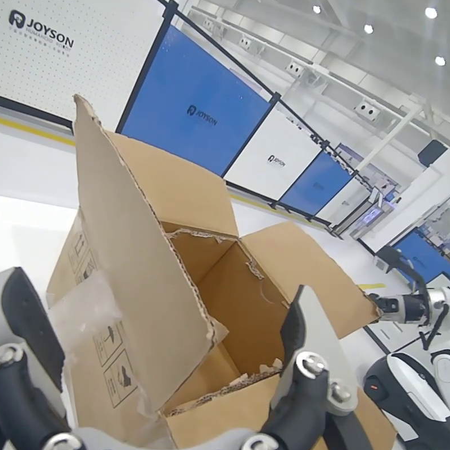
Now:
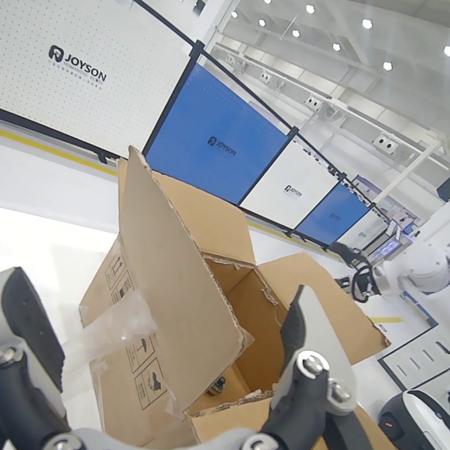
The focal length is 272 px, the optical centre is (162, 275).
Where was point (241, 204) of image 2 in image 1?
[224, 176]
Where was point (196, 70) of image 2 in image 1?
[172, 33]
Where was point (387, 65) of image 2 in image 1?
[368, 28]
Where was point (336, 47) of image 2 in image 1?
[316, 9]
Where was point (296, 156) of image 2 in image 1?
[279, 124]
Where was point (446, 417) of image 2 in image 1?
[430, 378]
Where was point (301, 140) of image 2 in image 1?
[283, 107]
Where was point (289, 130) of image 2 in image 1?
[271, 96]
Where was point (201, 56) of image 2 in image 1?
[176, 18]
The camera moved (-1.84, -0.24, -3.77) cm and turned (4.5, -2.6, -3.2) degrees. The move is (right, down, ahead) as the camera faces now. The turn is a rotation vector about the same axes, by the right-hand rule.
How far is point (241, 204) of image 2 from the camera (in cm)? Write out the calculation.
Match in image 1: (224, 176)
Lens distortion: small
Without the rotation = (224, 176) rotated by (-4.5, 2.6, 3.2) degrees = (240, 202)
Disparity in y = 202 - 204 = -2 px, too small to triangulate
Depth by eye ~ 330.1 cm
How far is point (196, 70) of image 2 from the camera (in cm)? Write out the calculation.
Match in image 1: (172, 33)
Lens distortion: too large to triangulate
Depth by eye ~ 208.0 cm
